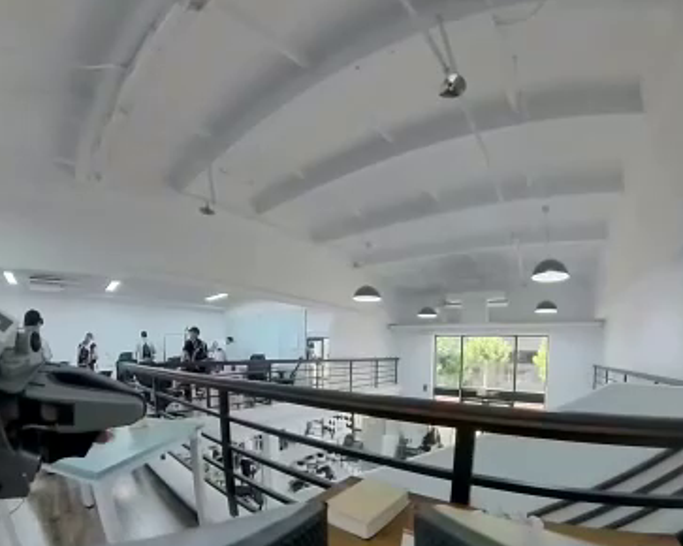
### Which object has the greater depth, the spot at (296, 134) or the spot at (243, 255)?
The spot at (243, 255) is further.

### Which object has the greater depth, the spot at (350, 400) or the spot at (399, 162)?
The spot at (399, 162) is further.

### Which object has the greater depth, the spot at (313, 234) or the spot at (414, 219)?
The spot at (313, 234) is further.

### From the camera, how far is the spot at (339, 215)? [meters]
About 5.59 m.

